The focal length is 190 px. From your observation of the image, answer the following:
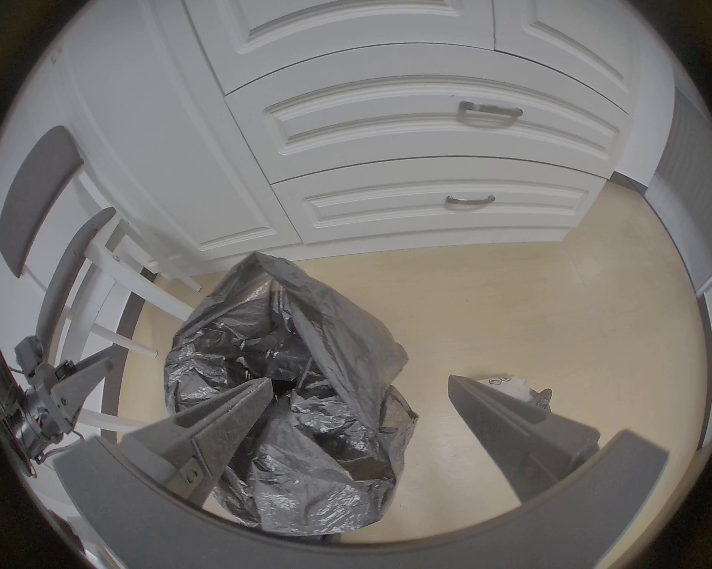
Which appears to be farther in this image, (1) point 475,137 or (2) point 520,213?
(2) point 520,213

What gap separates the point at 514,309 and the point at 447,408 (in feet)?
0.90

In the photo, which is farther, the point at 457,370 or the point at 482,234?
the point at 482,234

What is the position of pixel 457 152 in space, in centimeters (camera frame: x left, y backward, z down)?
(-17.4, -26.6, -22.6)

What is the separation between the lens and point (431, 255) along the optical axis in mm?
493

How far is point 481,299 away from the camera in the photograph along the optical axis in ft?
1.33

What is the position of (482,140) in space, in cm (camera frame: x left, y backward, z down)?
(-21.1, -23.7, -24.1)

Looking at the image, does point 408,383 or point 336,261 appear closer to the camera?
point 408,383

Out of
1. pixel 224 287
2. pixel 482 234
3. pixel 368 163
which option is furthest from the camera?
pixel 482 234

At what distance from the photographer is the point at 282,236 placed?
1.529 feet

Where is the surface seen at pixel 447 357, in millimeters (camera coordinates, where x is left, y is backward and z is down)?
(-188, -361, 151)

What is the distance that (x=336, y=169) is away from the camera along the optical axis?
0.31 m

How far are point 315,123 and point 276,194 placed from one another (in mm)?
165

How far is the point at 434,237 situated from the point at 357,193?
0.23m

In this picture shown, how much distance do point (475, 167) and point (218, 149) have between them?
0.47m

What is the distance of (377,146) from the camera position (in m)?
0.27

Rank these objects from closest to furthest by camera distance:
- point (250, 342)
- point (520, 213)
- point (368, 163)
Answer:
point (250, 342) → point (368, 163) → point (520, 213)

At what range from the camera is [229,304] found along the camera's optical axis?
0.624ft

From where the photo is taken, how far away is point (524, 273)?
0.41m

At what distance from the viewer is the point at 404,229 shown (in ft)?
1.44

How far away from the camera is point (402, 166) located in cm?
30.2

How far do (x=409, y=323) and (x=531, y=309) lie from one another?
310 millimetres

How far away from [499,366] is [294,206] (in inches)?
21.66
